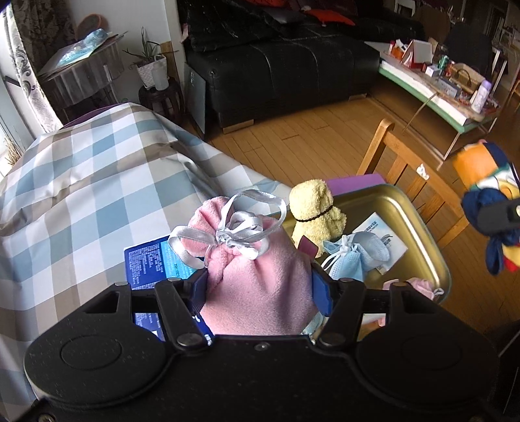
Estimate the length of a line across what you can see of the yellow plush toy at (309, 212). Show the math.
Physical size ≈ 7.5 cm
Endpoints: (294, 187), (326, 240)
Apparent size = √((326 − 294)² + (240 − 187)²) = 62 px
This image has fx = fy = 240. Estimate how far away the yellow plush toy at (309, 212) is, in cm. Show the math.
Depth = focal length × physical size / apparent size = 240 × 7.5 / 62 = 29.0 cm
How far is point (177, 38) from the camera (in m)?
0.848
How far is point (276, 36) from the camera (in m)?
0.991
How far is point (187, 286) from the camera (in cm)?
10.4
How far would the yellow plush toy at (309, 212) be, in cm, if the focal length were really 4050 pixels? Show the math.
Depth = focal length × physical size / apparent size = 4050 × 7.5 / 62 = 489.9 cm
